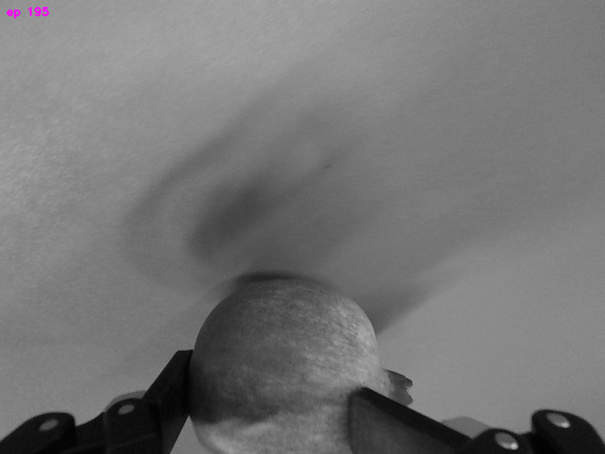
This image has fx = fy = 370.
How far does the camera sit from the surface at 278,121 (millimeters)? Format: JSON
{"value_mm": 136}
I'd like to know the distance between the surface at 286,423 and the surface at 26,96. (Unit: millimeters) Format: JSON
{"value_mm": 137}
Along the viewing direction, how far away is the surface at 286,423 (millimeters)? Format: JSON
{"value_mm": 113}
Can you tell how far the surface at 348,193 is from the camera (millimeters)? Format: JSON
{"value_mm": 154}
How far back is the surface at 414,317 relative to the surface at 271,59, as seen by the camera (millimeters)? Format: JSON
{"value_mm": 65}
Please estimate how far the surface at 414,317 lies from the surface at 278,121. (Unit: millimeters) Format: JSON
{"value_mm": 122}
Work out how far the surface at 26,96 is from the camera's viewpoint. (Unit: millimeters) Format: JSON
{"value_mm": 122}
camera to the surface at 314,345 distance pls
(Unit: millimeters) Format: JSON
{"value_mm": 121}
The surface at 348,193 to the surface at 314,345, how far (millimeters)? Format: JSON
{"value_mm": 64}
